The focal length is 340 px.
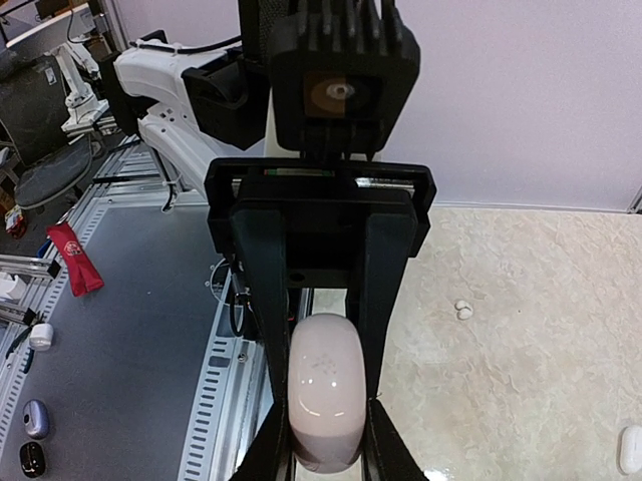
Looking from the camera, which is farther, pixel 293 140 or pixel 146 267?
pixel 146 267

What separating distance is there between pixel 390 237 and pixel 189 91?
0.206 metres

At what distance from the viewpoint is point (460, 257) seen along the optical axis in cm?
49.3

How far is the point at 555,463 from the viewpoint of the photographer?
0.281 metres

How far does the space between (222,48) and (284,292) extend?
248 millimetres

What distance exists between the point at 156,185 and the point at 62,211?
5.848 ft

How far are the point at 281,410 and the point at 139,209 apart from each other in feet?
2.173

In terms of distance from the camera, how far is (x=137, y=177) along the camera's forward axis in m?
0.708

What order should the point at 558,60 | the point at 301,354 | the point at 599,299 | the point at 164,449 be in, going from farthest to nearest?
1. the point at 599,299
2. the point at 558,60
3. the point at 164,449
4. the point at 301,354

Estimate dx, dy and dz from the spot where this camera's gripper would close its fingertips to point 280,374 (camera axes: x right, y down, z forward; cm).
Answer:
(-1.6, -0.7, 1.7)

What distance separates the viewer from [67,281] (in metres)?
0.520

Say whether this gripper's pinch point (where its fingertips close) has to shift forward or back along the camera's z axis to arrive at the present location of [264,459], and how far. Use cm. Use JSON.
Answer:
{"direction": "back", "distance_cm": 3.1}

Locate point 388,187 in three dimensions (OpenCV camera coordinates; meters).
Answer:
(0.027, -0.021, 0.139)

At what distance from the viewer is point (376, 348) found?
0.377 ft

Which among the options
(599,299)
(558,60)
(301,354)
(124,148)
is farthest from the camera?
(124,148)

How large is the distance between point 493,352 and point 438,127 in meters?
0.348

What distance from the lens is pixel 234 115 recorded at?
0.697ft

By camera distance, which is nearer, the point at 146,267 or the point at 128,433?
the point at 128,433

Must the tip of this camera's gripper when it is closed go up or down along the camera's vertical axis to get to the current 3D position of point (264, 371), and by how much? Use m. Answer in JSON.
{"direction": "down", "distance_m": 0.113}

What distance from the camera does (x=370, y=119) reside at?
90 mm

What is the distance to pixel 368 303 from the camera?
11.7 centimetres

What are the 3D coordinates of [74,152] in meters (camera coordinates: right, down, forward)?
(-1.338, -0.466, 1.473)

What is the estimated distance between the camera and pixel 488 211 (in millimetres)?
551

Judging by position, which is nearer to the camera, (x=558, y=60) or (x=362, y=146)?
(x=362, y=146)

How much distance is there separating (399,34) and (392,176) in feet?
0.280

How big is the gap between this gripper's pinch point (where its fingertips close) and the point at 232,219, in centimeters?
7.6

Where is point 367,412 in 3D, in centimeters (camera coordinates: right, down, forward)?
(1.2, 4.5, 8.1)
